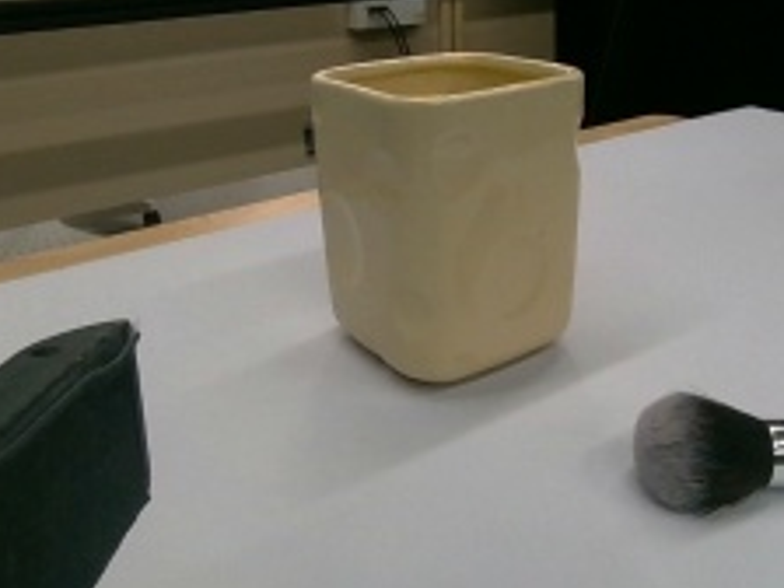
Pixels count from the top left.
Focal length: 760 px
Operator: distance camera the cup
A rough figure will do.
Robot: approximately 252 millimeters
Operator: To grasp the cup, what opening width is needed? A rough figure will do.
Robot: approximately 96 millimeters
